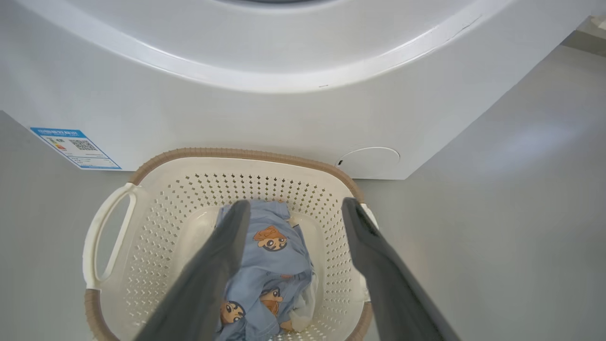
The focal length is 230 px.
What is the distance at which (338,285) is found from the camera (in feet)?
1.01

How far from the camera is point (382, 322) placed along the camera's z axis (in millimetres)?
66

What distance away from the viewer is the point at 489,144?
59.3 cm

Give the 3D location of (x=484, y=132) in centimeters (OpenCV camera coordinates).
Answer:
(48.6, -8.7, 61.3)

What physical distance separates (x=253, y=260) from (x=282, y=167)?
0.12 meters

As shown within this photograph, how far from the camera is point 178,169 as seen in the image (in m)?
0.30

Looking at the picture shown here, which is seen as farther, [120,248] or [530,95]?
[530,95]

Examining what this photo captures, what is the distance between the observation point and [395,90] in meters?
0.25

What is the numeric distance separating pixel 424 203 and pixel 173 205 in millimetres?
449

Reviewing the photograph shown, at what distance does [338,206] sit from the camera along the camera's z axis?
333mm

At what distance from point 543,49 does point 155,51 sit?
36.1 cm

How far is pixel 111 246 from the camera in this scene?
1.108 ft

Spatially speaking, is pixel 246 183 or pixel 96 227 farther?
pixel 246 183

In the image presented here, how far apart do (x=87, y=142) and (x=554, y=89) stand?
1.32 meters

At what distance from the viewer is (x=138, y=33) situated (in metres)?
0.19

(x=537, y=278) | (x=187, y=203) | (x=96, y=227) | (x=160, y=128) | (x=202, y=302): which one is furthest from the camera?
(x=537, y=278)

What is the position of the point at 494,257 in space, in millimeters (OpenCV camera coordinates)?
(365, 177, 434)
